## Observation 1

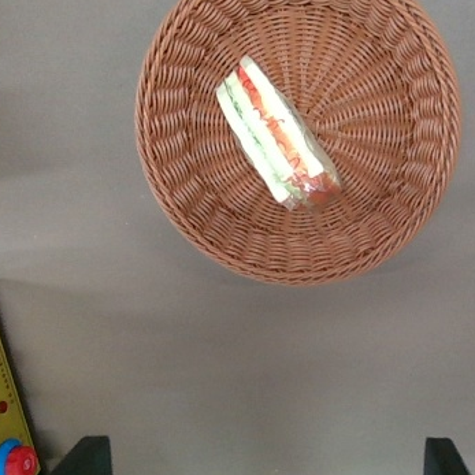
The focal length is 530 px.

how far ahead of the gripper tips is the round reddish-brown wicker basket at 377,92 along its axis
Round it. About 37 cm.
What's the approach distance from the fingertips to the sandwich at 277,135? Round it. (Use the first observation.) About 30 cm.
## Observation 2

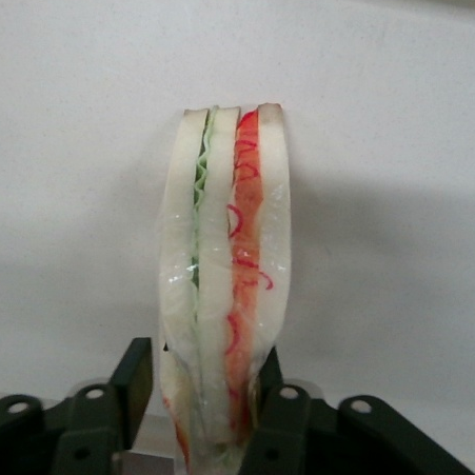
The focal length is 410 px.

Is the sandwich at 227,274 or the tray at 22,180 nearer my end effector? The sandwich.
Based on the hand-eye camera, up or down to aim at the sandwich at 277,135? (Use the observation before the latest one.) Up.
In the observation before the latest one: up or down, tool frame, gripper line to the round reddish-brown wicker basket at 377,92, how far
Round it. Up by 17 cm.
